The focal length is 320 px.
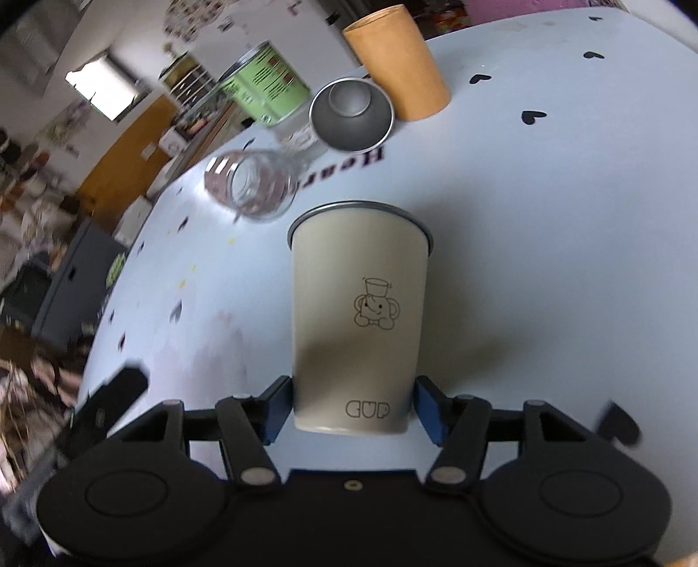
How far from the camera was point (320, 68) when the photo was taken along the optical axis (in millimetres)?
2154

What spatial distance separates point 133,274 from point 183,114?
261.9 cm

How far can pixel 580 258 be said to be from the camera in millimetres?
153

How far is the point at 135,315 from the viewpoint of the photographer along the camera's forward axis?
0.45 m

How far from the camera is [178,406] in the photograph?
8.2 cm

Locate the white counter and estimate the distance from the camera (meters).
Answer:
(545,244), 0.170 meters

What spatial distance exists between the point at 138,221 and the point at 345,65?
196.4 cm

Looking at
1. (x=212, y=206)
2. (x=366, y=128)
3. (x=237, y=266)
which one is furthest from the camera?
(x=212, y=206)

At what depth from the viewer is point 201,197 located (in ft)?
1.74

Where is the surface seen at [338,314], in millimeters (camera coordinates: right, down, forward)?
(-7, 4, 121)

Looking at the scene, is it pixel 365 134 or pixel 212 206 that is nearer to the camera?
pixel 365 134

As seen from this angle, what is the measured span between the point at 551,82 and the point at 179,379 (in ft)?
1.61

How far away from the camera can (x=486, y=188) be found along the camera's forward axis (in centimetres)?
21.2

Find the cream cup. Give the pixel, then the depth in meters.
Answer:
(359,313), 0.120 meters

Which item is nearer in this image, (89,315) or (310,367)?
(310,367)

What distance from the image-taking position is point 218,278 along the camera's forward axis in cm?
34.0

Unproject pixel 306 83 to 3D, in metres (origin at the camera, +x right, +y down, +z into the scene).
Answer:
(-0.416, -1.862, 2.277)

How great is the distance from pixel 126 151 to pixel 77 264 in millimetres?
1226

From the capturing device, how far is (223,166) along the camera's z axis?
0.31m
